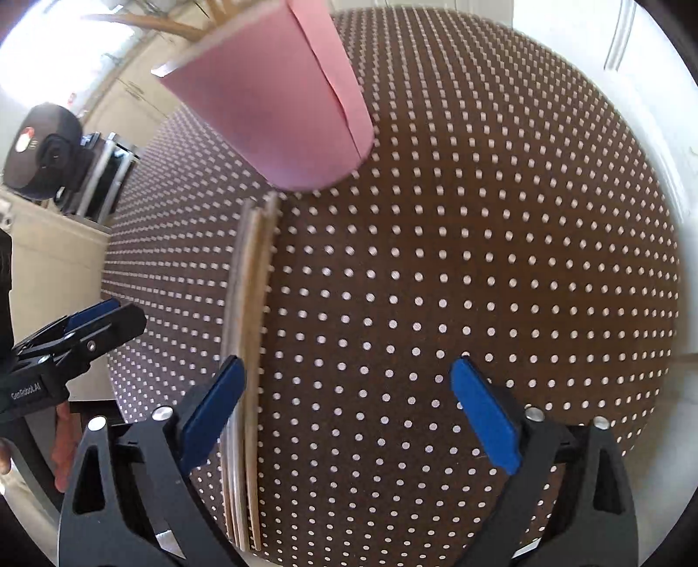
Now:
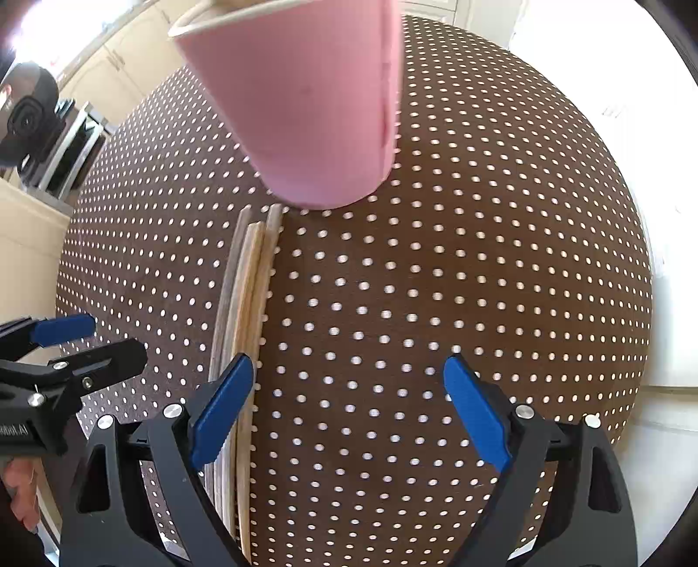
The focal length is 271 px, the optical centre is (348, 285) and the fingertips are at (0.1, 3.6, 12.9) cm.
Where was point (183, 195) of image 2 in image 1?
[200, 197]
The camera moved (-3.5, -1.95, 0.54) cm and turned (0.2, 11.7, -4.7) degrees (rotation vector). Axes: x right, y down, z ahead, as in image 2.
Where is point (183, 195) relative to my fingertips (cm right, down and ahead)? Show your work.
Match in image 1: (200, 197)
Lens distortion: noticeable, but triangulation still works here
Corrected for the turn = (200, 197) rotated by (-0.2, -11.7, 4.7) degrees = (128, 169)
Parallax in x = 128 - 183 = -55 px
Pixels from centre = 128 - 348 = -220 px
Depth = (focal length * move right - pixels from centre * move ahead) / parallax = (271 * (-3.5) - (-220) * 0.54) / (-55) = (-948.5 - (-118.8)) / (-55) = -829.7 / (-55) = 15.1 cm
Right of the camera: about -11.2 cm
Down from the camera: about -6.1 cm
From the fingertips = (right, down, depth) - fingertips = (-11.2, -6.1, 15.1) - (0.1, 3.6, 12.9) = (-11.3, -9.7, 2.2) cm
Would the fingertips close on that exact spot? no
